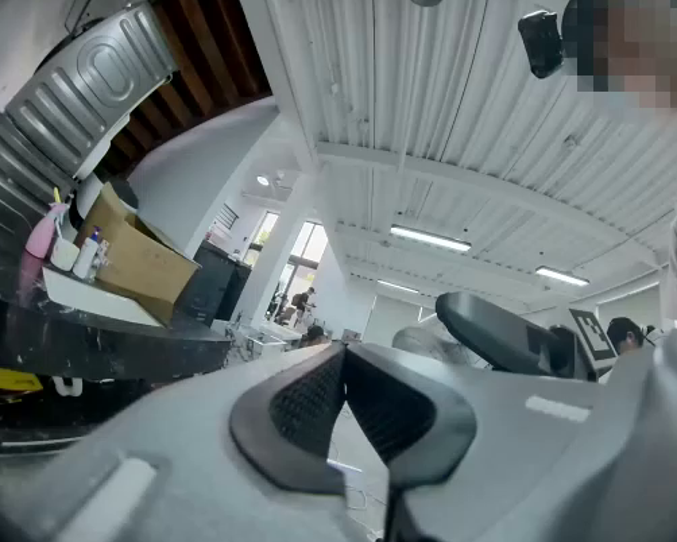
What's the camera depth reading for the surface at (434, 153)? Tell me briefly.
Answer: Depth: 1.77m.
Identify whichever of the surface at (521, 279) and the ribbed ceiling at (453, 107) lies farther from the camera. Answer in a sentence.
Answer: My answer is the surface at (521, 279).
What's the depth to the surface at (349, 209)? Tell me briefly.
Answer: Close to 3.45m.
What's the range from the camera to the surface at (494, 140)? Answer in a sentence.
Answer: The camera is 1.35m from the surface at (494, 140).
Guess how far the surface at (352, 151) is from the lens. Tell me briefly.
Answer: 2.02m, roughly.
How far from the camera would you say the surface at (505, 100) is? Answer in a sentence.
Answer: Its depth is about 0.97m.
What's the distance from my viewpoint to the surface at (200, 325)? Tell me briefly.
Answer: Roughly 0.91m.
What distance separates the surface at (200, 325) from the ribbed ceiling at (453, 107)? Tell me briefly.
Answer: Roughly 2.35m.
